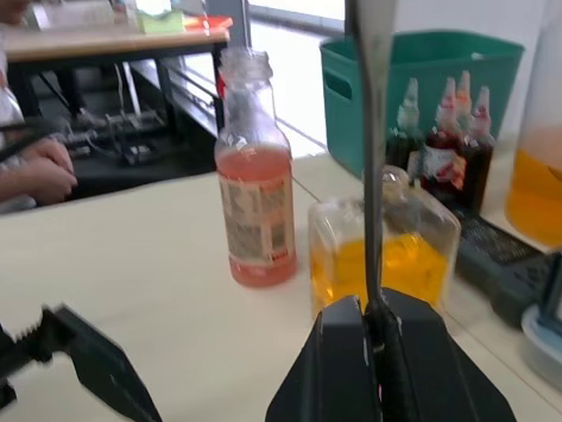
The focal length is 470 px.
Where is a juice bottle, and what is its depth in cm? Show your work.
Position in the image: (253, 153)
Edges: (246, 49), (260, 285)
Span in pixels = sqrt((260 - 246)**2 + (285 - 49)**2) = 236 px
True span ~ 19.0 cm
Depth = focal length * true span / span in pixels = 470 * 19.0 / 236 = 37.8 cm
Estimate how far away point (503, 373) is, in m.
0.345
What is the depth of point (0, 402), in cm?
20.9
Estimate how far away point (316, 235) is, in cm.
30.9
